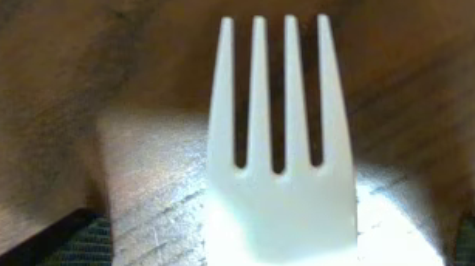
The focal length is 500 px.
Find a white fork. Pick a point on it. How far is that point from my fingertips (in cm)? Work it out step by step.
Where the fingertips would meet: at (277, 253), depth ≈ 9.5 cm
White fork: at (280, 215), depth ≈ 8.6 cm
Forward = object depth - fingertip depth = 8.6 - 9.5 = -0.9 cm
Right of the fingertips ≈ 0.1 cm
Down from the fingertips ≈ -1.0 cm
Distance = √(forward² + right² + down²) = √((-0.9)² + 0.1² + (-1.0)²) = 1.3 cm
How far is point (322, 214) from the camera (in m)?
0.085
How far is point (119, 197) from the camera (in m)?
0.094
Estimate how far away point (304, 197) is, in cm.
8.5
